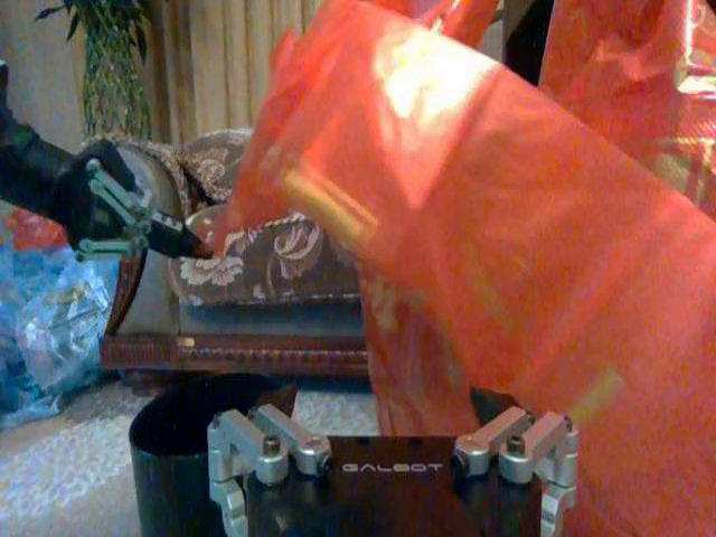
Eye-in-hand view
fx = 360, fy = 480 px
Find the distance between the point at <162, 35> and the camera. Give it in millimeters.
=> It's roughly 2461 millimeters from the lens.
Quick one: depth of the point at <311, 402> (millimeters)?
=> 1084 millimeters from the camera.
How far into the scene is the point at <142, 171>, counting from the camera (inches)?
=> 41.9 inches from the camera.
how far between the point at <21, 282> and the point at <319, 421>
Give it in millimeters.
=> They're about 1188 millimeters apart.
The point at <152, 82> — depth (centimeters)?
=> The camera is 254.1 centimeters from the point at <152, 82>.
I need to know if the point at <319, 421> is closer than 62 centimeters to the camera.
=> no
